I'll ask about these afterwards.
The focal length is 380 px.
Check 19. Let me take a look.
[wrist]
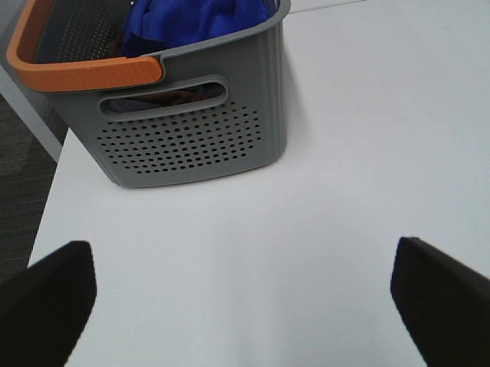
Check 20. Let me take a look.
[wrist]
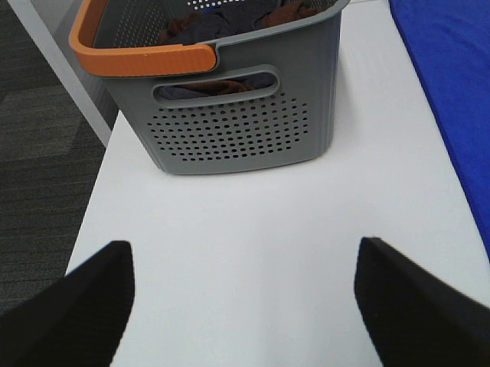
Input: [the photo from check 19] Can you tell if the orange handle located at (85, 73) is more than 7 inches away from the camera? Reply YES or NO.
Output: YES
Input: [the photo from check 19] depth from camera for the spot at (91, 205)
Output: about 18.3 inches
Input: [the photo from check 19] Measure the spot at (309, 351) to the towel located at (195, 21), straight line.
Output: about 17.8 inches
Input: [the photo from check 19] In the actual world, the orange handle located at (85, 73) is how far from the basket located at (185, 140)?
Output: about 4.8 inches
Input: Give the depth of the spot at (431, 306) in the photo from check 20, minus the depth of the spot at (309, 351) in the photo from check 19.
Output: -9.9 inches
